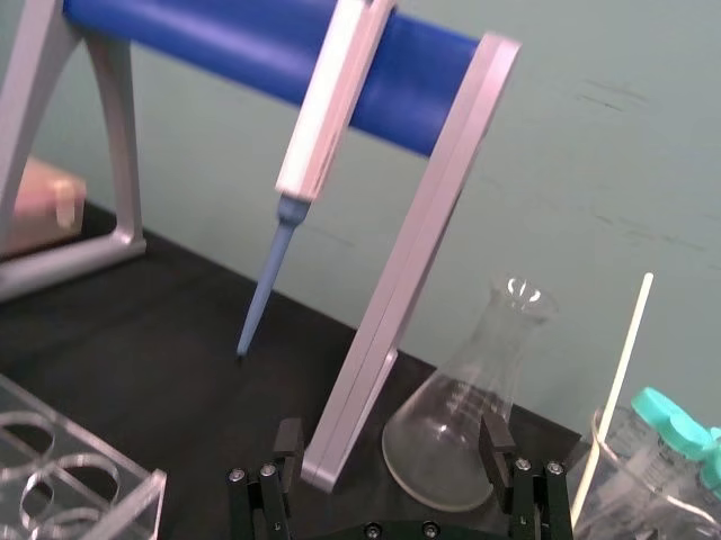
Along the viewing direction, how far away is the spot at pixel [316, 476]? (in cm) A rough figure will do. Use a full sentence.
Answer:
Relative to the camera, the spot at pixel [316, 476] sits at a depth of 27 cm.
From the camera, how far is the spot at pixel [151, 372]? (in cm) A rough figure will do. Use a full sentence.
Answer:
The range from the camera to the spot at pixel [151, 372] is 32 cm.
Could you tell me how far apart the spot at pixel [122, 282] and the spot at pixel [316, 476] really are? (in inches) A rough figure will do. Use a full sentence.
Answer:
Measured point to point, the spot at pixel [122, 282] and the spot at pixel [316, 476] are 10 in apart.
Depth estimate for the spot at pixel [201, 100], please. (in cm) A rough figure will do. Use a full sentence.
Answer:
Looking through the camera, the spot at pixel [201, 100] is about 72 cm away.
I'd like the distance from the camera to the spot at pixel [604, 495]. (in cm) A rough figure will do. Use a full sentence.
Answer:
The spot at pixel [604, 495] has a depth from the camera of 25 cm.
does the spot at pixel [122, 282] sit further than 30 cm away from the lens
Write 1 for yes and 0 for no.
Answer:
1
